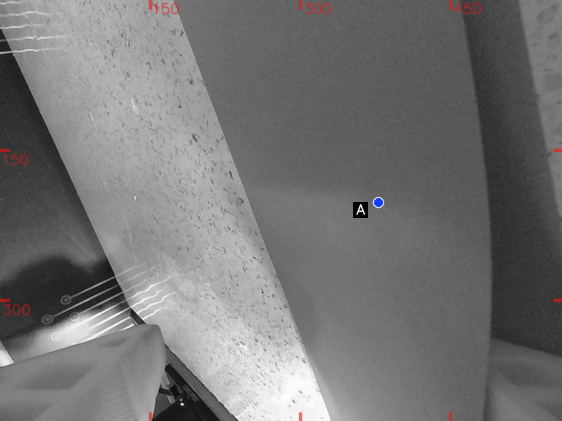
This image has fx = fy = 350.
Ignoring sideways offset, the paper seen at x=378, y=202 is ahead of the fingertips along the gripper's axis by 1.7 centimetres.
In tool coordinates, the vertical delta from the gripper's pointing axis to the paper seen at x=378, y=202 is 3.4 centimetres up.
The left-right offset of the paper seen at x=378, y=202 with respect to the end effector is 2.4 centimetres right.
